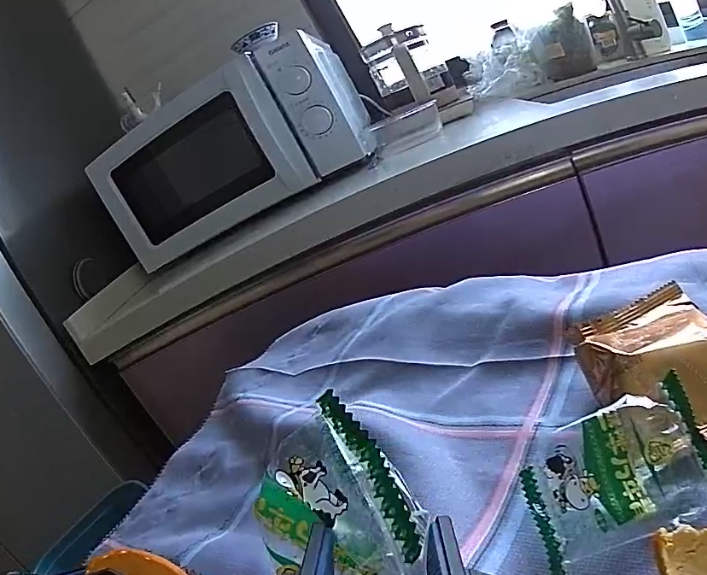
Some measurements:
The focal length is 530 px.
[request] Distance of the spot at [467, 238] from the lens?
[reply] approx. 24.9 inches
[request] Find the depth of the brown wrapper.
[reply] approx. 8.3 inches
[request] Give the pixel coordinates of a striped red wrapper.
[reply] not visible
